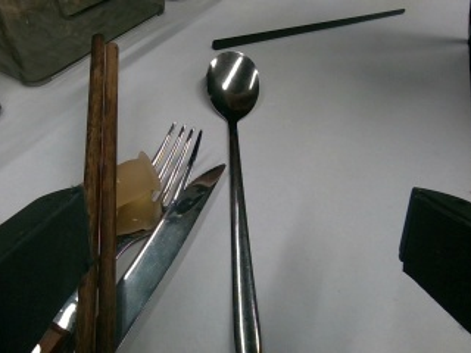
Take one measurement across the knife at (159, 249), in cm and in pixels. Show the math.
Physical size ≈ 1.4 cm
Endpoints: (146, 242), (174, 259)
Apparent size = √((174 − 146)² + (259 − 242)²) = 33 px
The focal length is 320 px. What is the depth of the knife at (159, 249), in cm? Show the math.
Depth = focal length × physical size ÷ apparent size = 320 × 1.4 ÷ 33 = 13.6 cm
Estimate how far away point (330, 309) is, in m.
0.13
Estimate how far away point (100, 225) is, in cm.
12.3
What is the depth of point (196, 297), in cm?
13.1
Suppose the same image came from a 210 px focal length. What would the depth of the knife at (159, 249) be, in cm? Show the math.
Depth = focal length × physical size ÷ apparent size = 210 × 1.4 ÷ 33 = 8.9 cm
